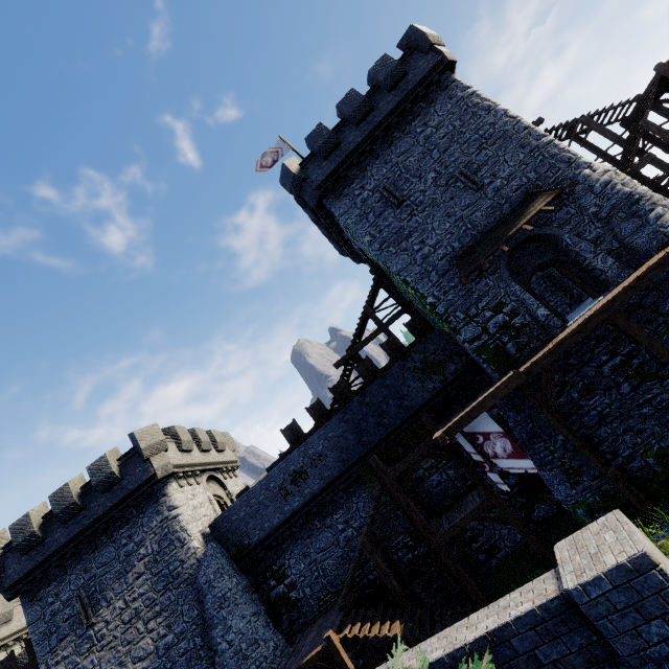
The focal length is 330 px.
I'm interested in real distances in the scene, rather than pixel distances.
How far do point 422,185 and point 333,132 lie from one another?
21.1 ft

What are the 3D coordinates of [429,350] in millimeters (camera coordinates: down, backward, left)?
(893, -18438, -5214)

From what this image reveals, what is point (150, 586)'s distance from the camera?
1766cm

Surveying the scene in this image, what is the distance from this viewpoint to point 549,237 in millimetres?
15797

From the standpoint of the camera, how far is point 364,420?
18.6 meters

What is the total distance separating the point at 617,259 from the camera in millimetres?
14477

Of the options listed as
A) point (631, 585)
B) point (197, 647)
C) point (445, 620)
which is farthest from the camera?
point (197, 647)

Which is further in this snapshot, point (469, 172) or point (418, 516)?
point (469, 172)

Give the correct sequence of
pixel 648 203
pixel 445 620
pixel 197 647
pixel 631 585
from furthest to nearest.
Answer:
pixel 197 647, pixel 648 203, pixel 445 620, pixel 631 585

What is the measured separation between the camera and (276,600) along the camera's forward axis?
1828 cm

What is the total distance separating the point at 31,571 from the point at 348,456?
1839cm

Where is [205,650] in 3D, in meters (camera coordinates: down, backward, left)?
(15.52, -16.42, 6.34)

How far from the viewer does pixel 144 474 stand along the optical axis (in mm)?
19125

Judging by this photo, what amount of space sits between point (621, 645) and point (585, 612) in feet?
1.25

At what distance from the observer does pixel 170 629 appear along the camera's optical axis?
1689 cm

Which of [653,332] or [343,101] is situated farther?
[343,101]

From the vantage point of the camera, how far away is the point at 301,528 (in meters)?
18.7

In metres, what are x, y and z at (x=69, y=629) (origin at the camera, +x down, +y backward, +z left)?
(15.45, -17.50, 13.86)

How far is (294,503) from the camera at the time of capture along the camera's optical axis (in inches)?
734

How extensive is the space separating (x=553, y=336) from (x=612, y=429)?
421cm

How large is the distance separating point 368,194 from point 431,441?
1348 centimetres

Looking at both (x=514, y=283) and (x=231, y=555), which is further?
(x=231, y=555)

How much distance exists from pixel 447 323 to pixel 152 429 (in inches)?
709
